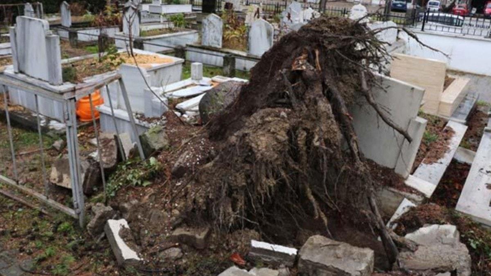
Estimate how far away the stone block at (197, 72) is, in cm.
903.9
